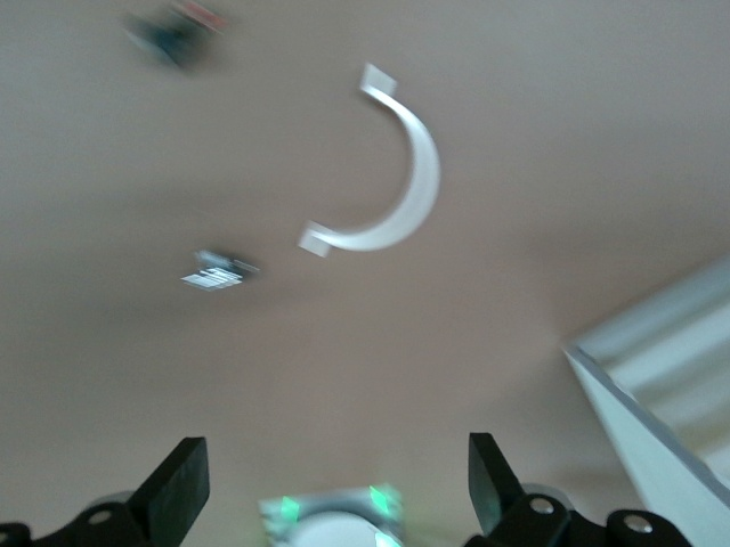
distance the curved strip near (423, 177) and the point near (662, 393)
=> around 0.342 metres
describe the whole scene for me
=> a black two-fingered gripper reaches in from the bottom of a blurry photo, over a plain beige-grey surface. a white c-shaped piece and a couple of small blurry items are spread out on it, with part of a pale, straight-edged object at the right. something with bright green glowing spots peeks in at the bottom edge.
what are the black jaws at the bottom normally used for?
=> they're for gripping and picking things up.
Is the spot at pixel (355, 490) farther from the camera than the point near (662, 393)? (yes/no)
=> yes
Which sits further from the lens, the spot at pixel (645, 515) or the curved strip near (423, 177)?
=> the curved strip near (423, 177)
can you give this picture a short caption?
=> blurry view past a robot gripper
